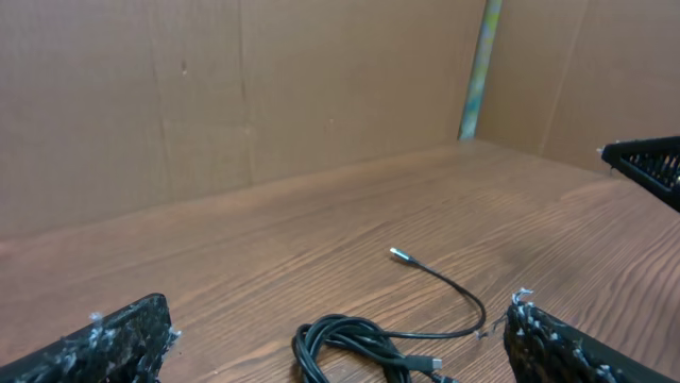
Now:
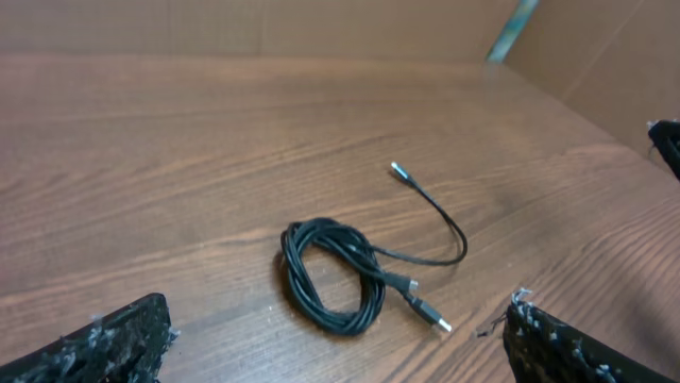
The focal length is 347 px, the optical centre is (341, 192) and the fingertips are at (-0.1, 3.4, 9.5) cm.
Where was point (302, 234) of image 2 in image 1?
[312, 336]
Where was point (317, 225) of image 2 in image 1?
[326, 323]
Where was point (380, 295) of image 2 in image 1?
[406, 382]
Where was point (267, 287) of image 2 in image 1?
out of view
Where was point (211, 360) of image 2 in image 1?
out of view
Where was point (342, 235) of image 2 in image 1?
[353, 328]
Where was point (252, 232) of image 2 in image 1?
[265, 347]
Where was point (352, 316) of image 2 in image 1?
out of view
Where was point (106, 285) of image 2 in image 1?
out of view
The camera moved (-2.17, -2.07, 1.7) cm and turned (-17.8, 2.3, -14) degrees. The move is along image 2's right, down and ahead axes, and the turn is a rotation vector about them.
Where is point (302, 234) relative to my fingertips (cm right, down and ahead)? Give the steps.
In image 1: (312, 336)
Lens distortion: small
Corrected for the turn = (312, 336) rotated by (17.8, -2.3, 14) degrees = (281, 210)
Shift in y = 210 - 234 = -24 px
Pixels from centre = 210 - 192 = 18 px
Depth = (focal length · move down - pixels from centre · move ahead) / shift = (347 · (-2.07) - 18 · 1.7) / (-24) = (-718.29 - 30.6) / (-24) = -748.89 / (-24) = 31.2 cm
Right of the camera = (x - centre x) · depth / focal length = (302 - 341) · 31.2 / 347 = -3.5 cm
Down from the camera = (y - centre y) · depth / focal length = (234 - 192) · 31.2 / 347 = 3.8 cm
Offset = (right, down, depth) - fingertips = (-3.5, 3.8, 31.2) - (-0.1, 3.4, 9.5) = (-3.4, 0.4, 21.7) cm
Between the fingers? no
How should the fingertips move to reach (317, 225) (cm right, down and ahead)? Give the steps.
In image 1: (326, 323)
Lens distortion: small
Corrected for the turn = (326, 323) rotated by (17.8, -2.3, 14) degrees = (297, 202)
Shift in y = 202 - 225 = -23 px
Pixels from centre = 202 - 192 = 10 px
Depth = (focal length · move down - pixels from centre · move ahead) / shift = (347 · (-2.07) - 10 · 1.7) / (-23) = (-718.29 - 17) / (-23) = -735.29 / (-23) = 32.0 cm
Right of the camera = (x - centre x) · depth / focal length = (317 - 341) · 32.0 / 347 = -2.2 cm
Down from the camera = (y - centre y) · depth / focal length = (225 - 192) · 32.0 / 347 = 3.0 cm
Offset = (right, down, depth) - fingertips = (-2.2, 3.0, 32.0) - (-0.1, 3.4, 9.5) = (-2.1, -0.4, 22.5) cm
Between the fingers? no
